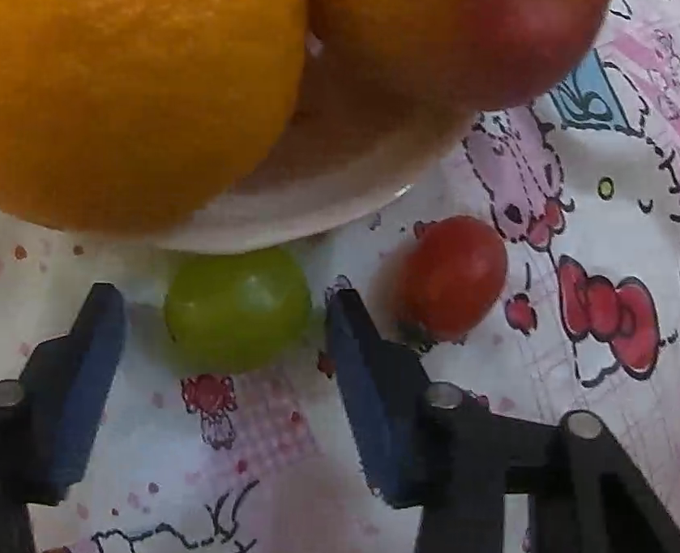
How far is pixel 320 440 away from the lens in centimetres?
13.3

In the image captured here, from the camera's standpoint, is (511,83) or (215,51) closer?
(215,51)

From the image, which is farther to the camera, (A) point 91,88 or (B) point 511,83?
(B) point 511,83

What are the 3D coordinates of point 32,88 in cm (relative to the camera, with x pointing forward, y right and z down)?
(5.5, -4.1, -2.5)

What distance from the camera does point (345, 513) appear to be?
132 mm

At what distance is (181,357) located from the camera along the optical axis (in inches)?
4.85

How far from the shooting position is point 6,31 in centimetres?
5.0

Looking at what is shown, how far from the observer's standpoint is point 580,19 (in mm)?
86

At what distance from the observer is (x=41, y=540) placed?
10.3 cm

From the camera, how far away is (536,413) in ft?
0.510

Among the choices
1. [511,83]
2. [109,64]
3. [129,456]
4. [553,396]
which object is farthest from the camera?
[553,396]

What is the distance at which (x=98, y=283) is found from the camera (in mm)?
109

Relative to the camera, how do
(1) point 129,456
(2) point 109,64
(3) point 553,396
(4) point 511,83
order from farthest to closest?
(3) point 553,396 → (1) point 129,456 → (4) point 511,83 → (2) point 109,64

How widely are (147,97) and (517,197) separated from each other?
0.434 feet

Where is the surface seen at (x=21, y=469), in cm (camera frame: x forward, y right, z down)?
(6.1, -4.5, 3.2)

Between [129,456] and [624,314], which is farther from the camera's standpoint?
[624,314]

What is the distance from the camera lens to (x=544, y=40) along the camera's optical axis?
84 millimetres

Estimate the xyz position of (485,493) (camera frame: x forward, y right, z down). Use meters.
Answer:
(0.067, 0.023, 0.032)

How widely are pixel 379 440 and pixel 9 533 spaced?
60 millimetres

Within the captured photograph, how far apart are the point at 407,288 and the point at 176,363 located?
0.064 m

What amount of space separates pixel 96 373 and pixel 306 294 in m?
0.052

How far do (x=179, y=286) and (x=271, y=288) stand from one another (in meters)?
0.021

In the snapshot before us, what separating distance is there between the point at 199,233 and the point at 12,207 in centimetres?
4.1
